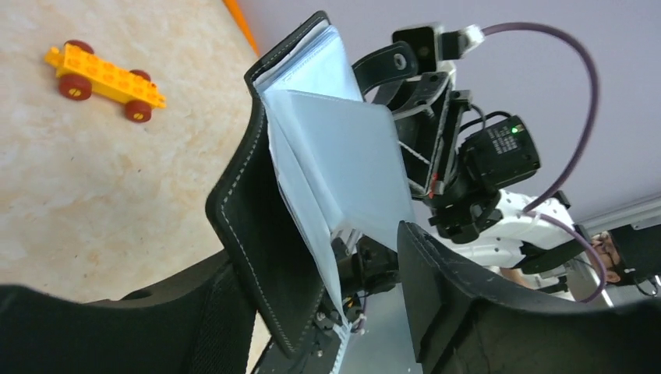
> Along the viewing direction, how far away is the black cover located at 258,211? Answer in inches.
4.1
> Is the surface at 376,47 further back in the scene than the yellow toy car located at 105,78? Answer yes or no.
Yes.
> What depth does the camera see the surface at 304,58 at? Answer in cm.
11.9
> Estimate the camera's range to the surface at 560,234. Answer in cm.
46.6
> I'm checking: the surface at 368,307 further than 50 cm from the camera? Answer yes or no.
Yes.
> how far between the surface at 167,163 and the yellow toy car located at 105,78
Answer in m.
0.111
